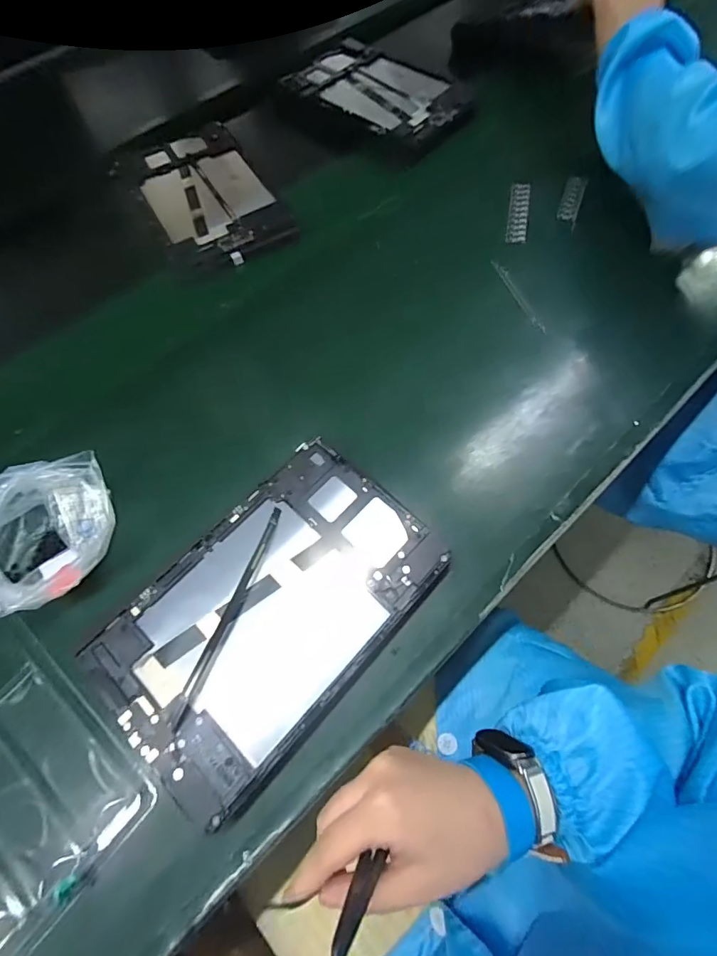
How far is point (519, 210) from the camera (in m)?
0.519
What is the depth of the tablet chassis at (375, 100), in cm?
61.0
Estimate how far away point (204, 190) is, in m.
0.538
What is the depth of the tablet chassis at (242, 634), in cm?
32.6
